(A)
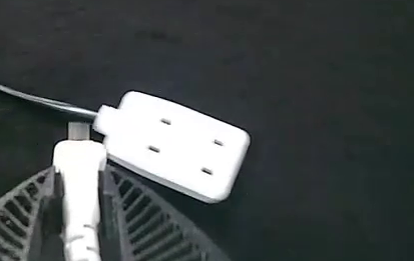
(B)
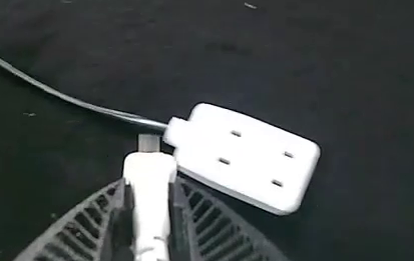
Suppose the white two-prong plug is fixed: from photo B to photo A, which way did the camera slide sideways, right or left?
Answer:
right
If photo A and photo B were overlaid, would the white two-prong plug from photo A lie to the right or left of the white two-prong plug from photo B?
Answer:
left
